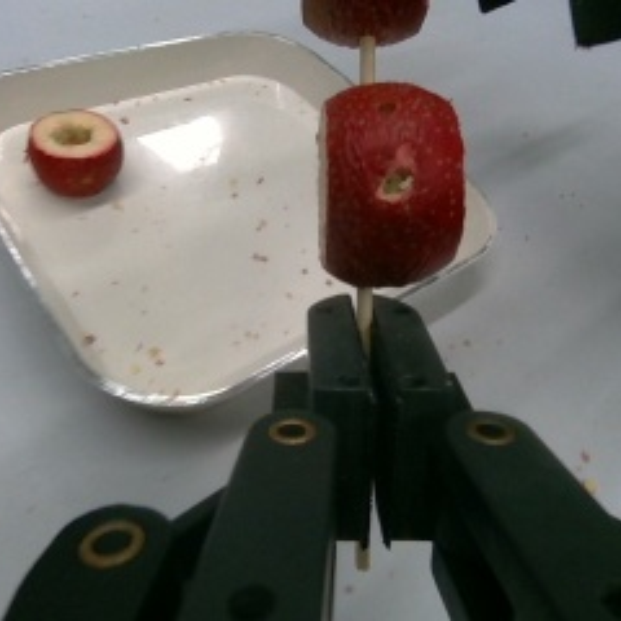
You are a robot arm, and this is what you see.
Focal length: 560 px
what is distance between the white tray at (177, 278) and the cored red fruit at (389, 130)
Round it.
The distance is about 12 centimeters.
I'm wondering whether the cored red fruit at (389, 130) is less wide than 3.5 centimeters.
Yes
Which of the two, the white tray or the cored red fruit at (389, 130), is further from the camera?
The white tray, by depth.
